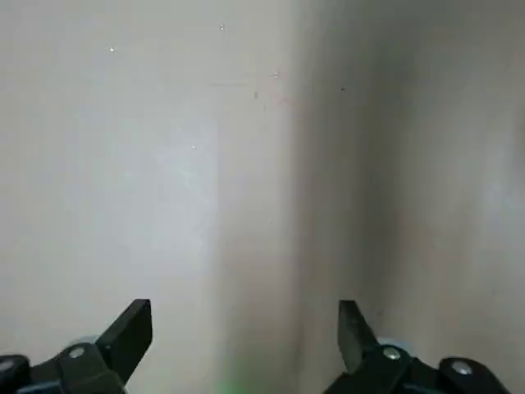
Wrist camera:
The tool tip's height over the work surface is 35.8 cm.
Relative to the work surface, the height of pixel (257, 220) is 0.0 cm.
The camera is 49.4 cm above the work surface.
